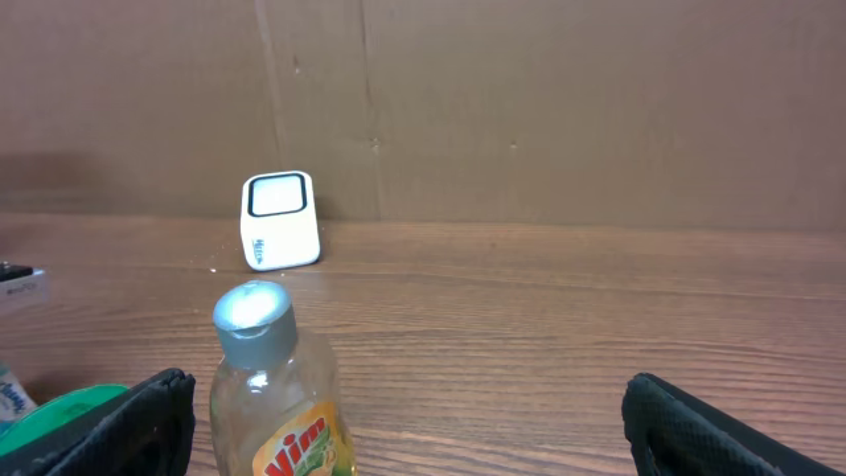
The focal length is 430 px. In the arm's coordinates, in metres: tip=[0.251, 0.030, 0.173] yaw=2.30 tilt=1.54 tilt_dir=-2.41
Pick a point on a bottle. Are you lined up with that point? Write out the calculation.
Bottle: pixel (280, 434)
Where the gripper would land if lowered straight down: below the picture
Error right in the picture ≈ -0.062 m
Error up in the picture ≈ 0.054 m
Picture right, in the arm's axes = (cos(yaw), sin(yaw)) = (cos(2.30), sin(2.30)) = (-0.666, 0.746)
Picture up, in the arm's axes = (-sin(yaw), cos(yaw)) = (-0.746, -0.666)
Move = error right × picture right + error up × picture up = -0.062 × (-0.666, 0.746) + 0.054 × (-0.746, -0.666) = (0.001, -0.082) m
Target = tip + move = (0.251, 0.030) + (0.001, -0.082) = (0.252, -0.052) m
Length of the move = √(0.001² + (-0.082)²) = 0.082 m
Lined up (within 0.02 m)? 0.082 ≥ 0.02, so no
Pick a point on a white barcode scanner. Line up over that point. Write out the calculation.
White barcode scanner: pixel (280, 238)
Where the gripper would land if lowered straight down: below the picture
Error right in the picture ≈ -0.175 m
Error up in the picture ≈ 0.387 m
Picture right, in the arm's axes = (cos(yaw), sin(yaw)) = (cos(2.30), sin(2.30)) = (-0.666, 0.746)
Picture up, in the arm's axes = (-sin(yaw), cos(yaw)) = (-0.746, -0.666)
Move = error right × picture right + error up × picture up = -0.175 × (-0.666, 0.746) + 0.387 × (-0.746, -0.666) = (-0.172, -0.388) m
Target = tip + move = (0.251, 0.030) + (-0.172, -0.388) = (0.079, -0.358) m
Length of the move = √((-0.172)² + (-0.388)²) = 0.424 m
Lined up before moving (within 0.02 m)? 0.424 ≥ 0.02, so no
